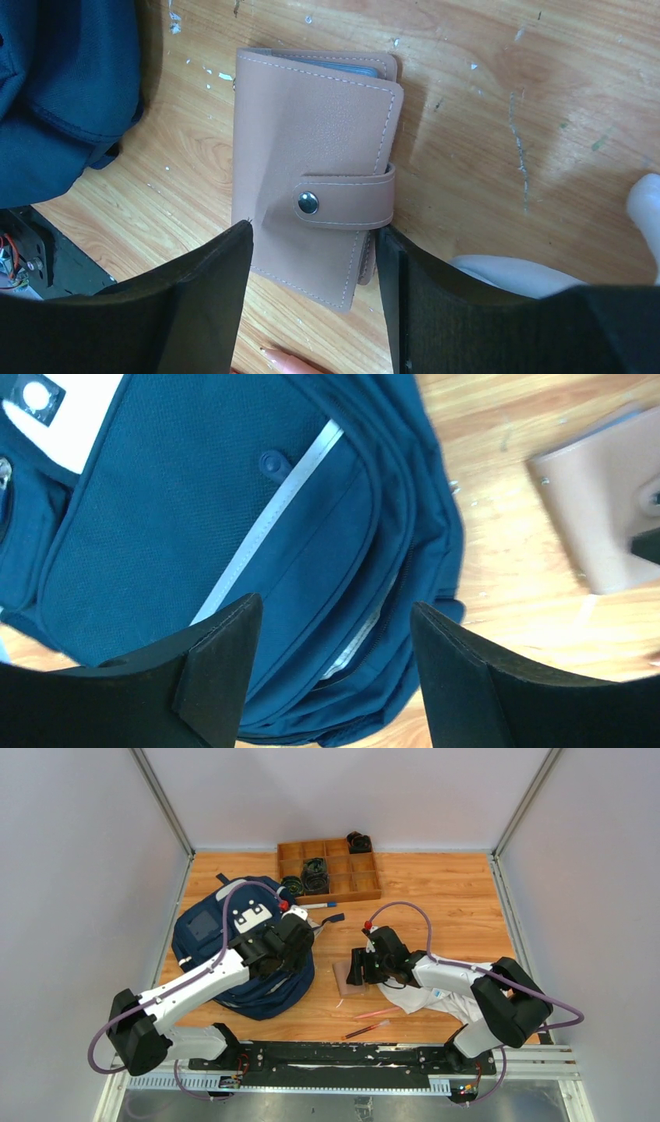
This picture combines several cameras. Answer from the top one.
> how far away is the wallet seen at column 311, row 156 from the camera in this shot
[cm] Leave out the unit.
13.1
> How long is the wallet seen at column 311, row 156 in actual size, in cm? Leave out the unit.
10.7
